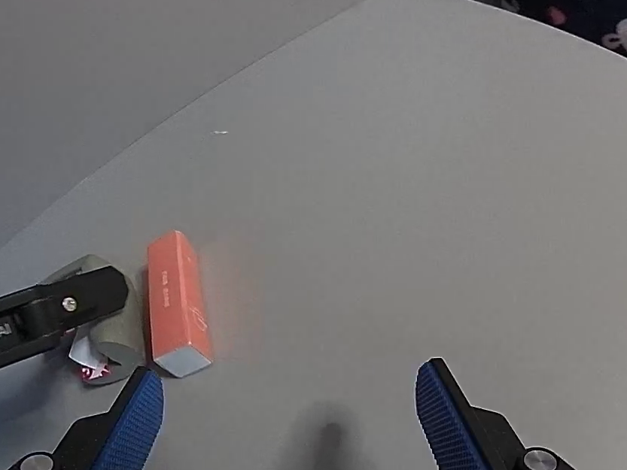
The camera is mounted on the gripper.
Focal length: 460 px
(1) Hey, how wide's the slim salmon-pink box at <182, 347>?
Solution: 2.3 cm
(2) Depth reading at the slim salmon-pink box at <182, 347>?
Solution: 17.4 cm
